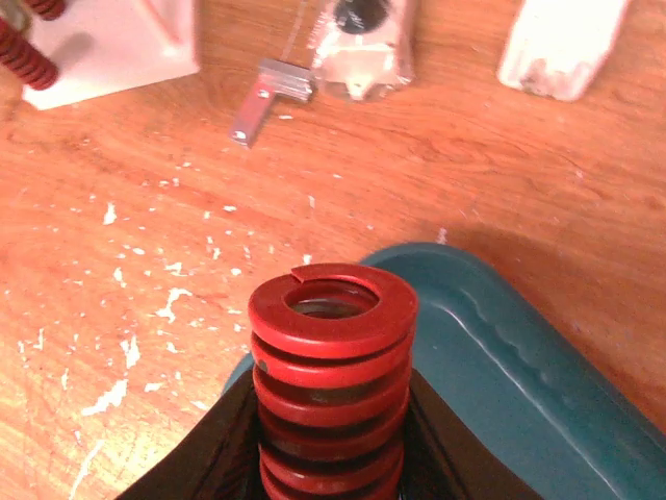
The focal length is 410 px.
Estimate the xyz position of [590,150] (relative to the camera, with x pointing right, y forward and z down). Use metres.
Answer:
(0.176, 0.269, -0.066)

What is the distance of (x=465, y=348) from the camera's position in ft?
0.798

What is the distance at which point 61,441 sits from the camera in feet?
0.886

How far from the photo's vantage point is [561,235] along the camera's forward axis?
0.256 meters

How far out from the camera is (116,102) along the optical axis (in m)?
0.353

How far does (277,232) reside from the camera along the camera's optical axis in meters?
0.290

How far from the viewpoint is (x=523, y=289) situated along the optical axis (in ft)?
0.824

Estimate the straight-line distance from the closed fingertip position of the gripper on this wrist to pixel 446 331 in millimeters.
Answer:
169

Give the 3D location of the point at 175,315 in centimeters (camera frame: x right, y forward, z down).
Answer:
(-10.9, 28.4, 4.7)

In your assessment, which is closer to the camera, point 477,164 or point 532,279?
point 532,279

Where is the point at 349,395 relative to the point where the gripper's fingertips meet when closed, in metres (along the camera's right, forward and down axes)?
(0.002, -0.029, -0.009)

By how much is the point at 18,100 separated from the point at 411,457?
0.462 metres

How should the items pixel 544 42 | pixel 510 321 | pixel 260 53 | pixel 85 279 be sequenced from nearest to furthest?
1. pixel 510 321
2. pixel 544 42
3. pixel 85 279
4. pixel 260 53

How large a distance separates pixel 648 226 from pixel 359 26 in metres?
0.228

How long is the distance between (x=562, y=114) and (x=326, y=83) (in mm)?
170

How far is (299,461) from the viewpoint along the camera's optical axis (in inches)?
2.74

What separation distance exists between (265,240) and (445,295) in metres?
0.129

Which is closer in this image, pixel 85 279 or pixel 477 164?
pixel 477 164

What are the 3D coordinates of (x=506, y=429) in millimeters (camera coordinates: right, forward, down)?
(100, 227, 103)

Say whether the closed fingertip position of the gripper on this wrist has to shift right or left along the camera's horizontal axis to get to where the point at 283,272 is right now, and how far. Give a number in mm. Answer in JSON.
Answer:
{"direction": "left", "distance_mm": 33}

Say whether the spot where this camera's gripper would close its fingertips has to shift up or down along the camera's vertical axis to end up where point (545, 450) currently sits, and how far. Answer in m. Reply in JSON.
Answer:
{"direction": "down", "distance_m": 0.079}

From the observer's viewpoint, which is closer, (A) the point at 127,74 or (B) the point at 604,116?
(B) the point at 604,116

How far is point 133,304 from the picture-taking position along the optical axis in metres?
0.292

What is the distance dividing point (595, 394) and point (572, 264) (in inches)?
3.81

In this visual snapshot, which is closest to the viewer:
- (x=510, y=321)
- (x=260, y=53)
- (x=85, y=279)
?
(x=510, y=321)

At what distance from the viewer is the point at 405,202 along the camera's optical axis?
11.04 inches

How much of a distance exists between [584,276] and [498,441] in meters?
0.112
